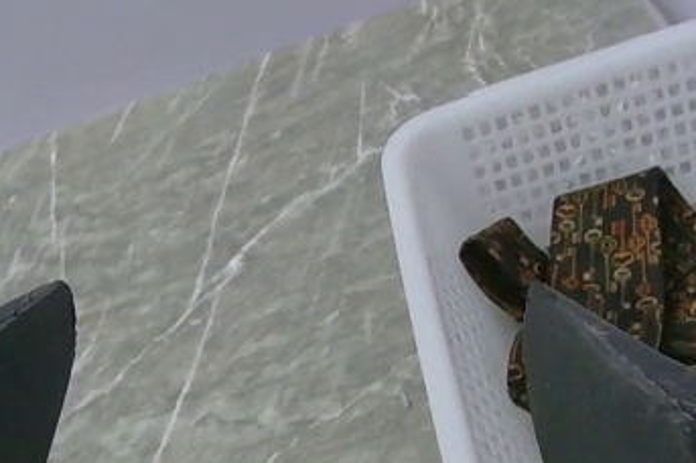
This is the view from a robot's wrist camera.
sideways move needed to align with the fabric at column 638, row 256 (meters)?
right by 0.180 meters

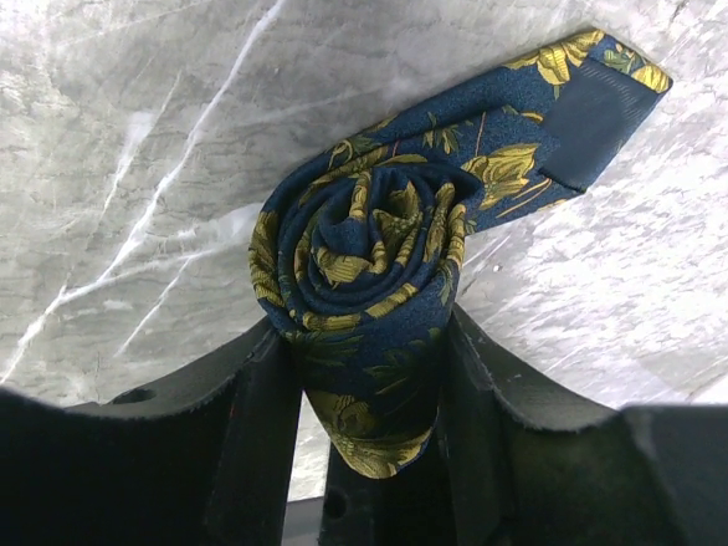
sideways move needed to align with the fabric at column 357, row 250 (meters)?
left by 0.004 meters

